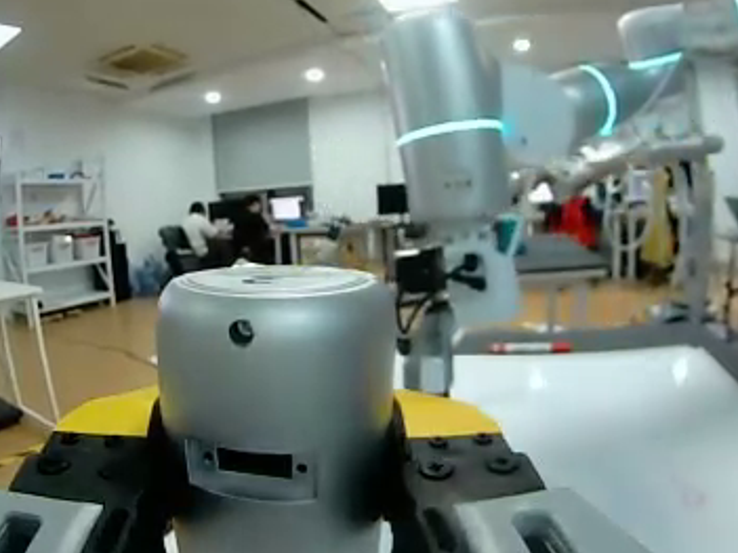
- Who's farther from the camera here, the spot at column 57, row 188 or the spot at column 404, row 158?
a) the spot at column 57, row 188
b) the spot at column 404, row 158
- a
- How far is the spot at column 596, row 301 from me, looking through this camera?
a) 3.7 meters
b) 5.8 meters
- a
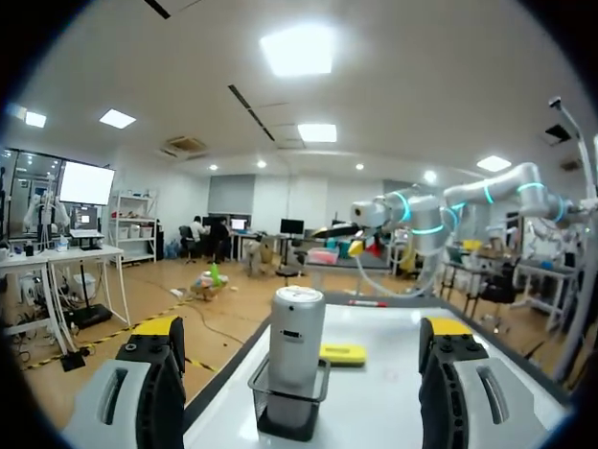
- Who's farther from the camera here, the spot at column 451, row 142 or the spot at column 309, row 367?
a) the spot at column 451, row 142
b) the spot at column 309, row 367
- a
- How far is the spot at column 460, row 278 from me, looking through this camera?
a) 3.0 meters
b) 1.6 meters
c) 0.9 meters
d) 5.4 meters
- a
